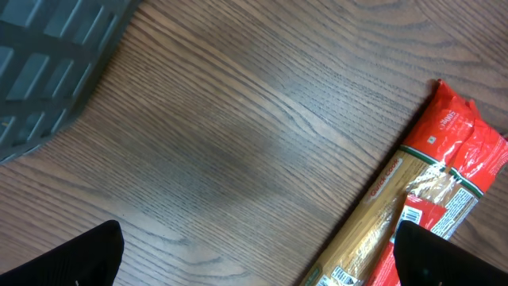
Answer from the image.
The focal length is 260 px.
fingertip plane to the pasta package at (448, 159) - 112 mm
the pasta package at (448, 159) offset left or right - right by 159 mm
